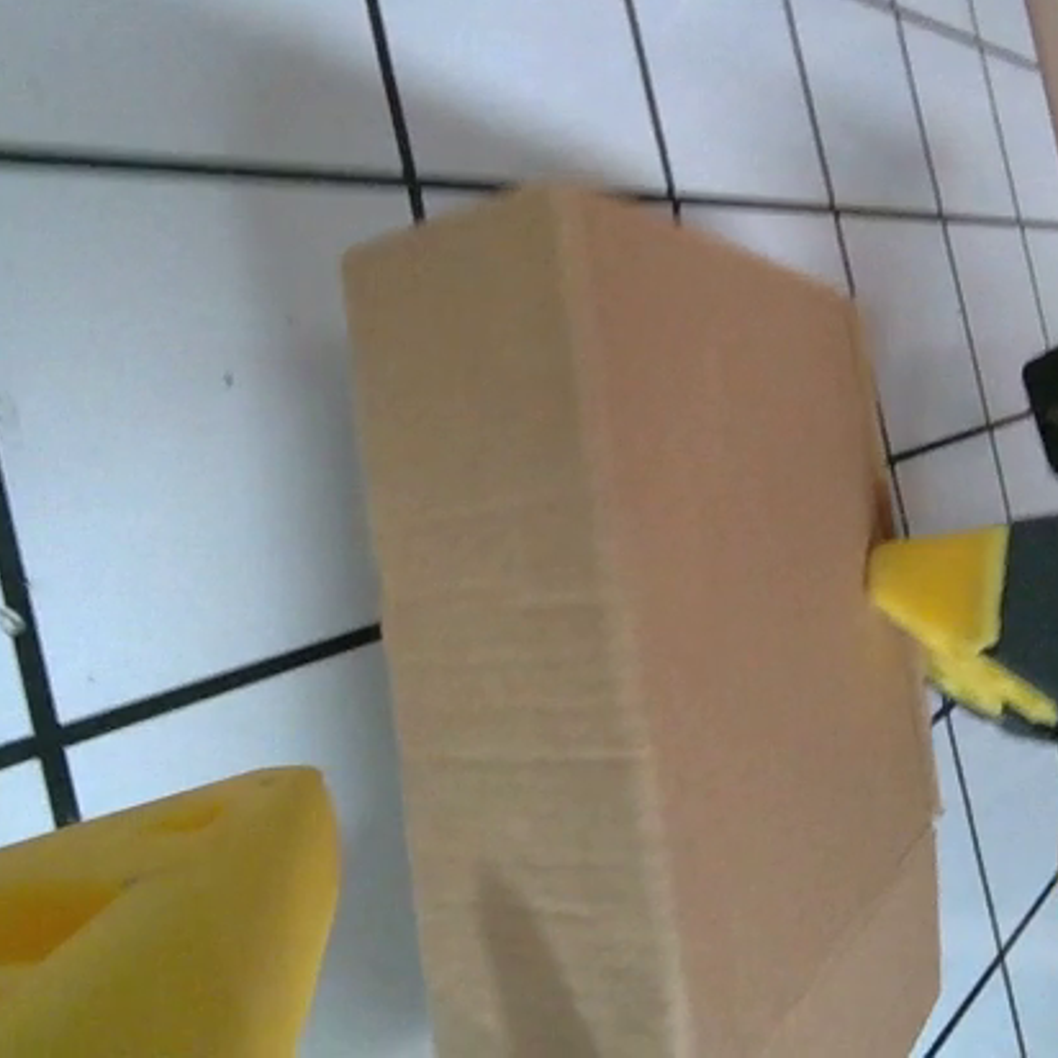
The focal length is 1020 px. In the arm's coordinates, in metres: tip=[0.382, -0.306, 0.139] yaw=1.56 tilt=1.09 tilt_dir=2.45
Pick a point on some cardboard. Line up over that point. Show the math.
Cardboard: at (661, 710)
Where the gripper would land: (115, 791)
Gap right in the image ≈ 0.053 m
Gap up in the image ≈ 0.014 m
Image right, in the arm's axes = (cos(yaw), sin(yaw)) = (cos(1.56), sin(1.56)) = (0.011, 1.000)
Image up, in the arm's axes = (-sin(yaw), cos(yaw)) = (-1.000, 0.011)
Move = gap right * image right + gap up * image up = 0.053 * (0.011, 1.000) + 0.014 * (-1.000, 0.011) = (-0.013, 0.053) m
Goal = tip + move = (0.382, -0.306) + (-0.013, 0.053) = (0.369, -0.253) m
Length of the move = sqrt((-0.013)^2 + 0.053^2) = 0.055 m
Lined up before moving (within 0.02 m)? 0.055 >= 0.02, so no
